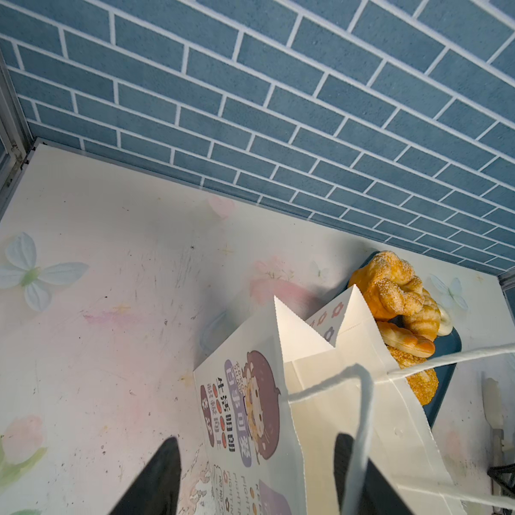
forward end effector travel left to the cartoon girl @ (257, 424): 8.0 centimeters
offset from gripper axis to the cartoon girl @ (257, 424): 0.2 centimeters to the right, 9.1 centimeters down
